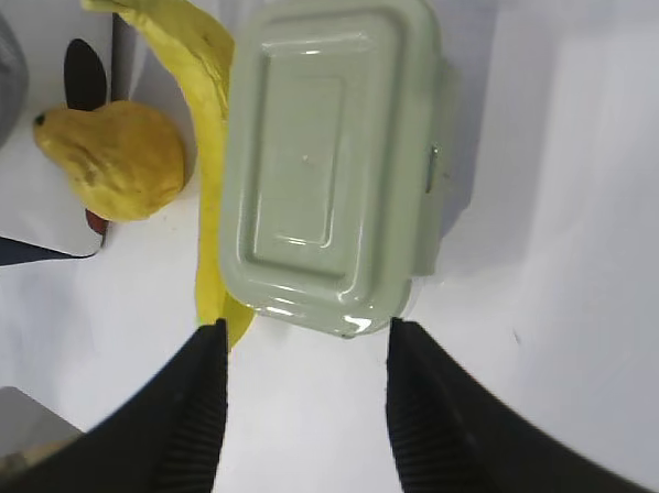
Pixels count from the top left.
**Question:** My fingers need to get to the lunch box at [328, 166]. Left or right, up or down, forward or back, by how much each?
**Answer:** right 1.3 cm, up 1.0 cm, forward 11.6 cm

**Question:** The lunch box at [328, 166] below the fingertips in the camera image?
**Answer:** no

